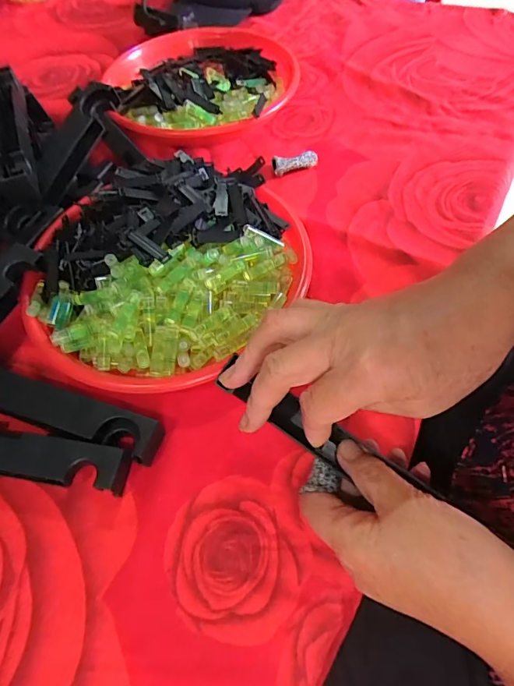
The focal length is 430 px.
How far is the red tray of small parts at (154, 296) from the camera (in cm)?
38.3
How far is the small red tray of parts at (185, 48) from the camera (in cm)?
55.7
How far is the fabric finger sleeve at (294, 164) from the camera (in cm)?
48.2
